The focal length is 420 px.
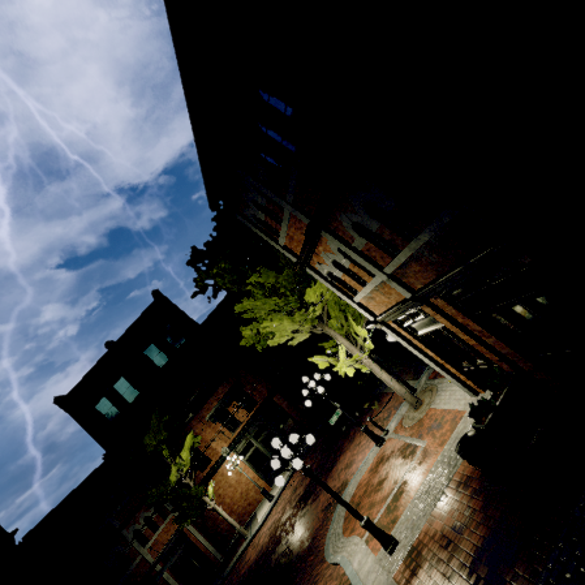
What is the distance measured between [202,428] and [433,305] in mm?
24014

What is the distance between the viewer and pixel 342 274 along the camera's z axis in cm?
1184

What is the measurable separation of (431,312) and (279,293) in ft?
20.6

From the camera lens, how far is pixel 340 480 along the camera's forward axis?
18.5 meters

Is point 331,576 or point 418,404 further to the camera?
point 418,404

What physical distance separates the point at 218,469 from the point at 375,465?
1685 cm

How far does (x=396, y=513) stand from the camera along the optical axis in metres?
12.0

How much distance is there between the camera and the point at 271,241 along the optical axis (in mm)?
13005

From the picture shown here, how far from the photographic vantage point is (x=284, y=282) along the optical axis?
49.1 feet

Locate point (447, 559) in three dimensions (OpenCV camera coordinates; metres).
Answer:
(2.94, 5.13, 8.97)

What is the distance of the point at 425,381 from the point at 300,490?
10.4 m

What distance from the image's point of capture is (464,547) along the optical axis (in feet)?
28.8

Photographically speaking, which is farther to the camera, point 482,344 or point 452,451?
point 452,451

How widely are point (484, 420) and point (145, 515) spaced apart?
81.1 ft

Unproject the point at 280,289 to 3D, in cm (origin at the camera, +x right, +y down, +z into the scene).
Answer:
(-48, -12, 1535)

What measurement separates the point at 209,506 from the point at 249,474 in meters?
3.73

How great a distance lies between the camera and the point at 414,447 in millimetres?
13847

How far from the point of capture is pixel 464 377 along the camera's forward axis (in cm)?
1226

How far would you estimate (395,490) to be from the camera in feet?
42.4

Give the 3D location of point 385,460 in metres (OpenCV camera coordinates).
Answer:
(3.06, 5.67, 15.22)

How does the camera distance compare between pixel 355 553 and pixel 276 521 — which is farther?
pixel 276 521

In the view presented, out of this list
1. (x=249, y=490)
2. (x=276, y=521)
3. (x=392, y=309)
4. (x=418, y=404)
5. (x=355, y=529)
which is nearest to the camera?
(x=392, y=309)

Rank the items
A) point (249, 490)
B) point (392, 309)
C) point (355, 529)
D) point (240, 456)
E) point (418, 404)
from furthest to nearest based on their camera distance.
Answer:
point (249, 490) > point (240, 456) > point (418, 404) > point (355, 529) > point (392, 309)
